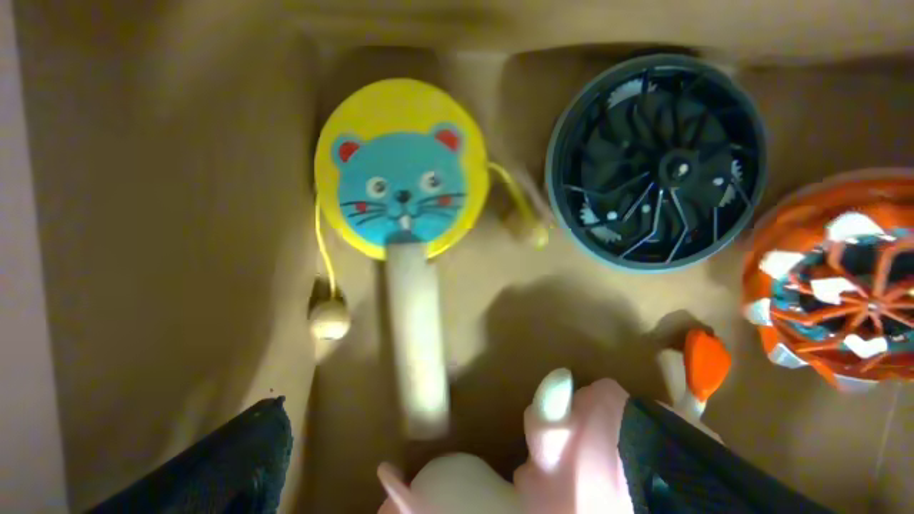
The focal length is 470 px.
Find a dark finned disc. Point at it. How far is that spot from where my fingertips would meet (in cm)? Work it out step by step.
Where the fingertips would meet: pixel (454, 422), depth ≈ 9.5 cm
Dark finned disc: pixel (656, 162), depth ≈ 11.4 cm
Ahead = object depth - fingertip depth = 11.4 - 9.5 = 1.9 cm
Right of the fingertips ≈ 4.9 cm
Down from the fingertips ≈ -5.7 cm
Distance = √(ahead² + right² + down²) = √(1.9² + 4.9² + (-5.7)²) = 7.8 cm
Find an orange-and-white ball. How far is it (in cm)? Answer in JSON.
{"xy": [837, 286], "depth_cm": 11.5}
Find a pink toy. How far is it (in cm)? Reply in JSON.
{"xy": [563, 446], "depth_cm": 13.0}
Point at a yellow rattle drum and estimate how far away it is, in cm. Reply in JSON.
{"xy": [396, 170], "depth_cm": 13.2}
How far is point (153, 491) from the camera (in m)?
0.059
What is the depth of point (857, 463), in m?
0.146
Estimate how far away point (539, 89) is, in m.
0.134
